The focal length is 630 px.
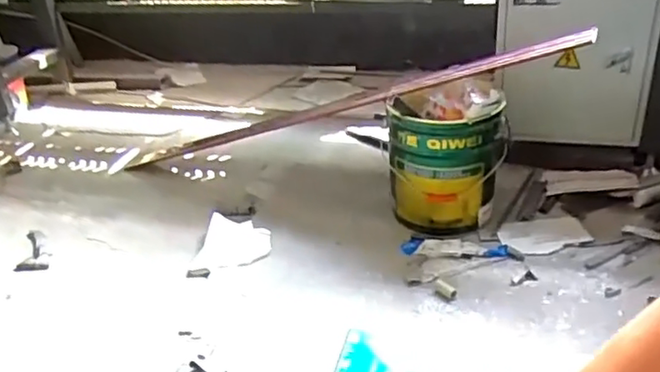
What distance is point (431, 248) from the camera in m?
1.629

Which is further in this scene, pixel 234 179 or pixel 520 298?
pixel 234 179

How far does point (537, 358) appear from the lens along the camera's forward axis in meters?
1.335

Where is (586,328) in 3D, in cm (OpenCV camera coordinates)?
(54.9, 30.4, 134.2)

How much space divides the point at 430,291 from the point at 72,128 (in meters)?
1.680

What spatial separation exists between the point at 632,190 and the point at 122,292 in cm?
138.3

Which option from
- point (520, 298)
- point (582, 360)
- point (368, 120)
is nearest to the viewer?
point (582, 360)

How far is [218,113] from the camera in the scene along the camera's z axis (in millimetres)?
2539

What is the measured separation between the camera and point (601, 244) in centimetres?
159.3

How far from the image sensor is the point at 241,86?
9.189ft

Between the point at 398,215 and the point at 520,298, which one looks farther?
the point at 398,215

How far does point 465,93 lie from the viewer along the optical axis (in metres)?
1.665

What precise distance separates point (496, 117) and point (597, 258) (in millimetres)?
430

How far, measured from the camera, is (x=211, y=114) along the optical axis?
8.278 ft

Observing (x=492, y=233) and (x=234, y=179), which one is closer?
(x=492, y=233)

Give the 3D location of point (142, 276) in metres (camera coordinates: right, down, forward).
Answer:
(-0.475, 0.230, 1.592)

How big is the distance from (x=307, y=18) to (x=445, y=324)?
139.4cm

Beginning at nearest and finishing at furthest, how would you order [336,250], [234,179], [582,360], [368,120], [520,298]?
1. [582,360]
2. [520,298]
3. [336,250]
4. [234,179]
5. [368,120]

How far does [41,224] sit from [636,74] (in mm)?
1742

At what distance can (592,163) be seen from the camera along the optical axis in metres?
1.912

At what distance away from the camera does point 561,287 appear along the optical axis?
57.85 inches

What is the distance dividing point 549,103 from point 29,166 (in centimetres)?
173.7

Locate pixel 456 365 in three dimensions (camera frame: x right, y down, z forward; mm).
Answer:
(272, 387, 1350)
